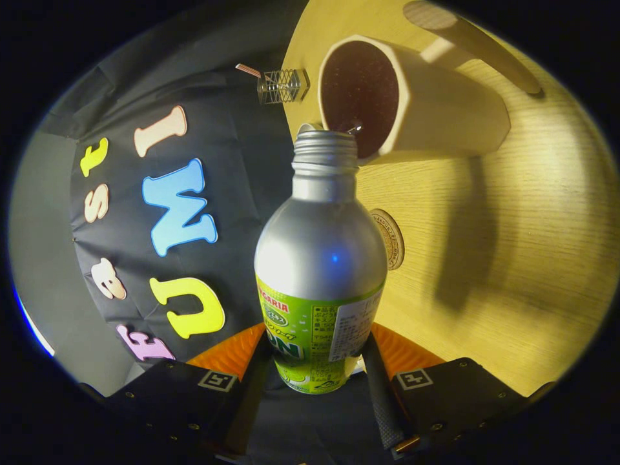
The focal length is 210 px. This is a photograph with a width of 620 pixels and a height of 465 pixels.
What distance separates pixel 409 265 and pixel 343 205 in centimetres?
23.5

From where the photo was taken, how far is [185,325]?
682 millimetres

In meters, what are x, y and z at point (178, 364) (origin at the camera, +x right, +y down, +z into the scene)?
(-0.063, 0.070, 0.065)

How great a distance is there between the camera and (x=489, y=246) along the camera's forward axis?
143 mm

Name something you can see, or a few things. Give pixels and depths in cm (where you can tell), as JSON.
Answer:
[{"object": "wooden coaster-like disc", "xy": [392, 240], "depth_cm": 29.2}, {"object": "wooden table", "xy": [518, 258]}, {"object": "aluminium juice bottle", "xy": [321, 258], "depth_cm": 7.6}, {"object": "cup", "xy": [414, 103], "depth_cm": 5.5}]

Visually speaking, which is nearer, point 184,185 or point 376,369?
point 376,369

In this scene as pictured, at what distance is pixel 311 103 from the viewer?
407mm

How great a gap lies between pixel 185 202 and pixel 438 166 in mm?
820

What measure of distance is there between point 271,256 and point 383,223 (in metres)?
0.26

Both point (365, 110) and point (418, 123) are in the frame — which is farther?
point (365, 110)

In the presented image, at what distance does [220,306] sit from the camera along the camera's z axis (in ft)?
2.34

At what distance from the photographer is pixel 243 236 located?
0.74m

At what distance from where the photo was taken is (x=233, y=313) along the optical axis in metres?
0.72

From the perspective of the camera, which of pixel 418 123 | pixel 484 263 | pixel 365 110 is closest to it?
pixel 418 123

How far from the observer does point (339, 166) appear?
7.9cm

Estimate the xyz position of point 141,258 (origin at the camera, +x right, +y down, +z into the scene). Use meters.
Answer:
(-0.716, 0.116, 0.678)

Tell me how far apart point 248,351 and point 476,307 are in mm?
224

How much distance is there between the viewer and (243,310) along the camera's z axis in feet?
2.39
